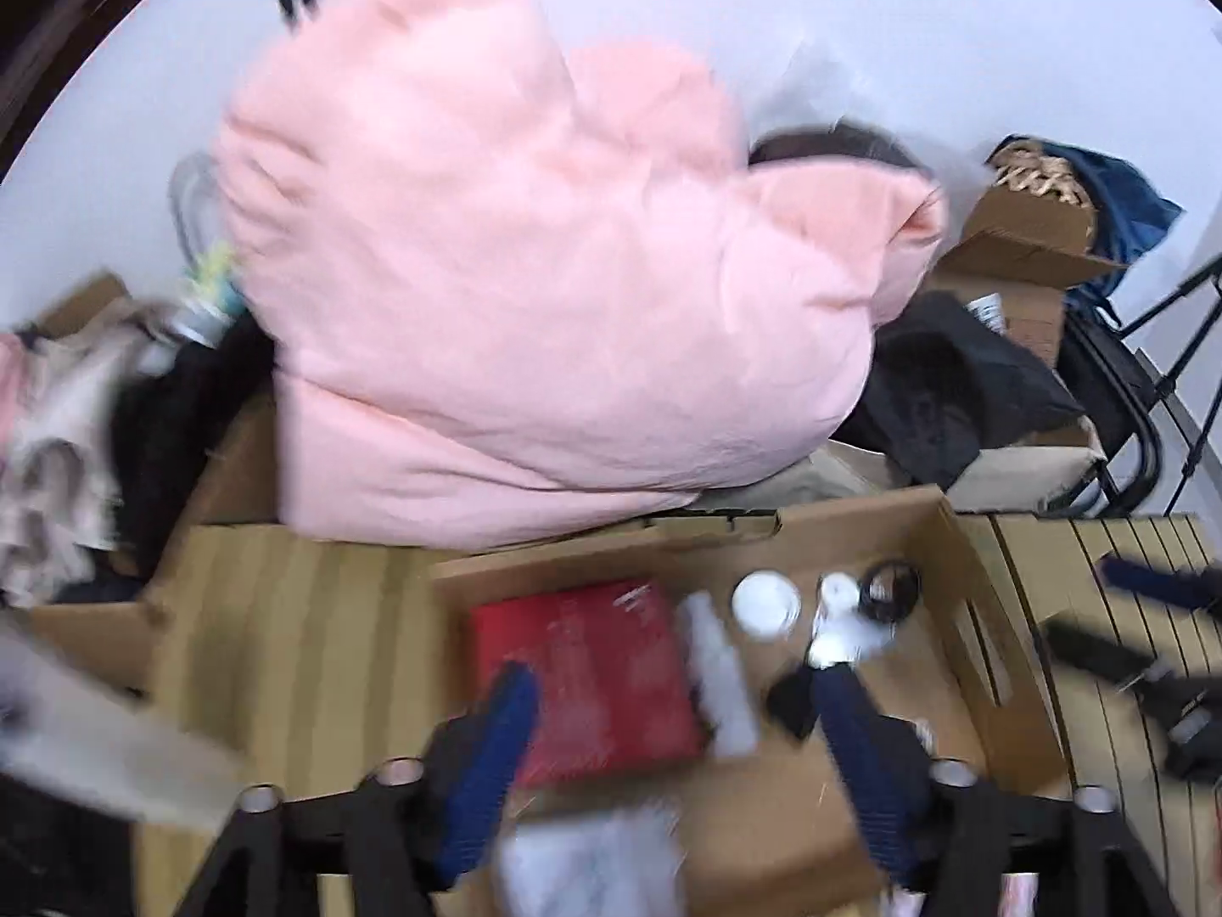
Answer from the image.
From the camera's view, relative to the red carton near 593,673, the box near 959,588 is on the right.
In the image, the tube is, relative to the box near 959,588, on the left.
